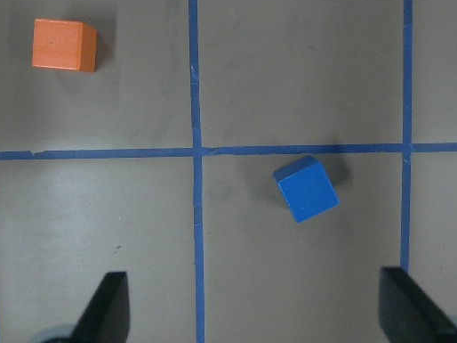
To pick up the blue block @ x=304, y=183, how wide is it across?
4.9 centimetres
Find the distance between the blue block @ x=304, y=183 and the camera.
42.3 centimetres
